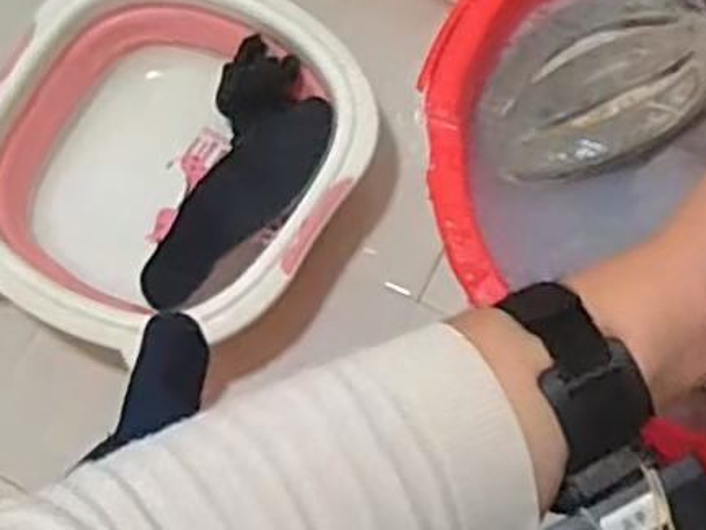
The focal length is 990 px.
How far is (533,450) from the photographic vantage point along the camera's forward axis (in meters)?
0.338

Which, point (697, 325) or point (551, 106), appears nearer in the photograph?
point (697, 325)

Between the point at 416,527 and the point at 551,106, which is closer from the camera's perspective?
the point at 416,527

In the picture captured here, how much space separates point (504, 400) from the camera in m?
0.331

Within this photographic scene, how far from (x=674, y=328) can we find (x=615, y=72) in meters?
0.268

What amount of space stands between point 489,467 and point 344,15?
833 mm

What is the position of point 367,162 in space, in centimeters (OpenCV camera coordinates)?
(1.3, -8.7, 84.2)

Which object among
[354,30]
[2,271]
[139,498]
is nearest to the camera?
[139,498]

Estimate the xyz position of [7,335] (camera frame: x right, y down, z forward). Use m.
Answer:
(-0.316, 0.064, 0.911)

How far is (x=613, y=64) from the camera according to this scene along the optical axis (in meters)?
0.576

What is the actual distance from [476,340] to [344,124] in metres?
0.523

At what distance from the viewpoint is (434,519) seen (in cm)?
32.6

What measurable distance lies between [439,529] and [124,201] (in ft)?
2.266

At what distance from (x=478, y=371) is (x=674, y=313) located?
7.3 cm

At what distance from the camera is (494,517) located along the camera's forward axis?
336 mm

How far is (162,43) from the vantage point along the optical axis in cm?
91.9

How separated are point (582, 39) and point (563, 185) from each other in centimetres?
8.9

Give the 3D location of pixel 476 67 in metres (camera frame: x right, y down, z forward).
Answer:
(0.072, -0.115, 0.578)

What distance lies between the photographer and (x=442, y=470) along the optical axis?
1.068ft

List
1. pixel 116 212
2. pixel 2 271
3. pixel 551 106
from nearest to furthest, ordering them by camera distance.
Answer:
1. pixel 551 106
2. pixel 2 271
3. pixel 116 212

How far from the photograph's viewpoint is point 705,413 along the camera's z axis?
0.524 meters

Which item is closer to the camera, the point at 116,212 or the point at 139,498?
the point at 139,498

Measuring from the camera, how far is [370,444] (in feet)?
1.052
